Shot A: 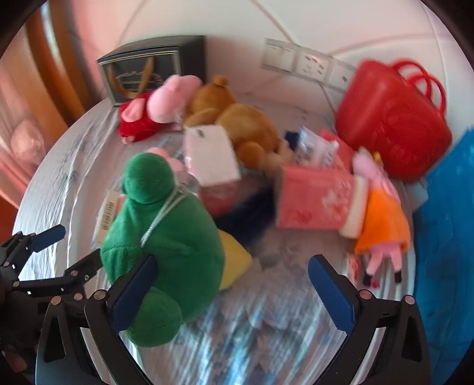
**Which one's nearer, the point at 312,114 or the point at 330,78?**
The point at 330,78 is nearer the lens.

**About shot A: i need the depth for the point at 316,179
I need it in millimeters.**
Around 237 millimetres.

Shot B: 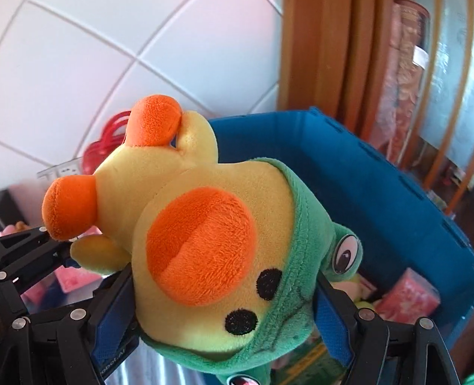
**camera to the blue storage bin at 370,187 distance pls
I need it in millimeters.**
Around 432 millimetres.

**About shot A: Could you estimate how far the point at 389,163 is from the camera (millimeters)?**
Roughly 319 millimetres from the viewpoint.

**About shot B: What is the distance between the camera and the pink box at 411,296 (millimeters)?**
Its depth is about 274 millimetres.

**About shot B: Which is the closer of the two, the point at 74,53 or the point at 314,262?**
The point at 314,262 is closer to the camera.

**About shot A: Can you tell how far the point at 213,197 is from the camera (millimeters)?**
Estimated at 215 millimetres.

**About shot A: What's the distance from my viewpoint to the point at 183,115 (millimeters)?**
The camera is 298 millimetres from the point at 183,115.

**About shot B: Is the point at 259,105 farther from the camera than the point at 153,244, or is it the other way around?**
The more distant is the point at 259,105.

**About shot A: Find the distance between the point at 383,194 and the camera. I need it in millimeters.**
Around 231 millimetres.

